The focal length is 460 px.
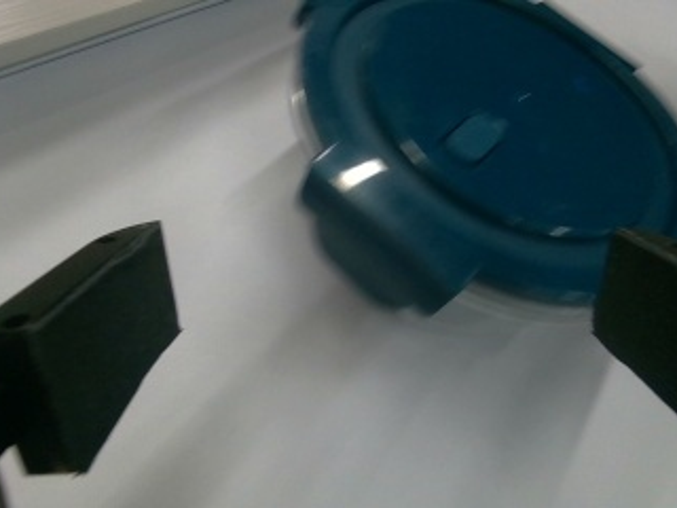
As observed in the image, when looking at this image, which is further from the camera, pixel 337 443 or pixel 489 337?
pixel 489 337

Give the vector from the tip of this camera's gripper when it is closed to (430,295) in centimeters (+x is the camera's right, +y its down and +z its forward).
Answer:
(1.0, 0.9, 0.7)

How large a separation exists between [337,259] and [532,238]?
79 millimetres

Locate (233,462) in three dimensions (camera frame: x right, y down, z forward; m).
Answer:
(-0.031, 0.062, 0.138)

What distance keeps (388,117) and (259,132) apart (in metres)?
0.09

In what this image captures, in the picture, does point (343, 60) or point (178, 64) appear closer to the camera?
point (343, 60)

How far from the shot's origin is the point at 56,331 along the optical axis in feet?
0.21

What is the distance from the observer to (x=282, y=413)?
14.9 cm

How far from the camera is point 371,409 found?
0.514 ft

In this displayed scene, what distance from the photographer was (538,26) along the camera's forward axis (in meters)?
0.18

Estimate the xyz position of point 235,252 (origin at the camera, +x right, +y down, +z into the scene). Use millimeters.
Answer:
(-38, 0, 174)

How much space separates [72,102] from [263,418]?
149 mm

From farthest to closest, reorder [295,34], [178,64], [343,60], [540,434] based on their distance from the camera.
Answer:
[295,34]
[178,64]
[540,434]
[343,60]

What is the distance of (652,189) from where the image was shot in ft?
0.50

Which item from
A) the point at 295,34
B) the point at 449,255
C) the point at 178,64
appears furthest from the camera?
the point at 295,34

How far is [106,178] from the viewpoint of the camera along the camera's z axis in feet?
0.58

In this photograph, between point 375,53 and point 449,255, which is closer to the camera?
point 449,255

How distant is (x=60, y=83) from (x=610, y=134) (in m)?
0.22

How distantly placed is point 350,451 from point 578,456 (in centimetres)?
8.8

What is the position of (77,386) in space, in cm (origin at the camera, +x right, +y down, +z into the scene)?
(-3.8, 1.9, 6.8)

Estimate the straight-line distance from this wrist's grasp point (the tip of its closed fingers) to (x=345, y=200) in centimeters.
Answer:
2.2

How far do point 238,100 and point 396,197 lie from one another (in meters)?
0.12

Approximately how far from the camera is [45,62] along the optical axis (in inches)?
7.71

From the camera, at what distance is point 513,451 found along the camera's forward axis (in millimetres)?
161

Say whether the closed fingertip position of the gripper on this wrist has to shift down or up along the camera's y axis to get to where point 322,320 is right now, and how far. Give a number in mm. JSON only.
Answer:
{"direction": "down", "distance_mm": 22}

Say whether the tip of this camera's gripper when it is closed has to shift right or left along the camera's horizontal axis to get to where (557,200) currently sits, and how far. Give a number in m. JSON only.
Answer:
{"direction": "right", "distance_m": 0.053}

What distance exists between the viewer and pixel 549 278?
4.82 inches
